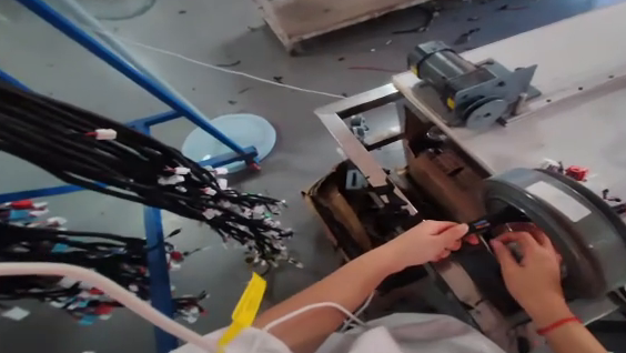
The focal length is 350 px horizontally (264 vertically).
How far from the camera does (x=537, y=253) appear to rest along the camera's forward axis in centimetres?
37.1

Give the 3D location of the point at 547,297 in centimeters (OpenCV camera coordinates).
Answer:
(25.8, 17.7, 35.2)

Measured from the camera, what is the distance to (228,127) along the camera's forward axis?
1.967 metres

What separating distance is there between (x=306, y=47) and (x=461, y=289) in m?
2.096

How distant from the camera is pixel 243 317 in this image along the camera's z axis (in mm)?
184

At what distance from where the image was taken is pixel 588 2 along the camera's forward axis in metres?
1.979

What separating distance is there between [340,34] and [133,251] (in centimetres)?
186.8

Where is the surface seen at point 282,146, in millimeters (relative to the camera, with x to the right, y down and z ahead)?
(-151, -224, 2015)

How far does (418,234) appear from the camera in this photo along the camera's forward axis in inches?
16.67

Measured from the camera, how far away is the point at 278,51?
2323 millimetres

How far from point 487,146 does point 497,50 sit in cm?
37.2

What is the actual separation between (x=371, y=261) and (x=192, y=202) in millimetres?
566

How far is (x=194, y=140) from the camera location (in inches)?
82.88

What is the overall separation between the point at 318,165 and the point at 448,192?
3.531 ft

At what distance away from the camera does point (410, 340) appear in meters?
0.393

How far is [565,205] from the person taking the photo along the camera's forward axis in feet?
1.113

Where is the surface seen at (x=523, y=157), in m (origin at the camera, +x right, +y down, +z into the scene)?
(0.381, -0.045, 0.572)
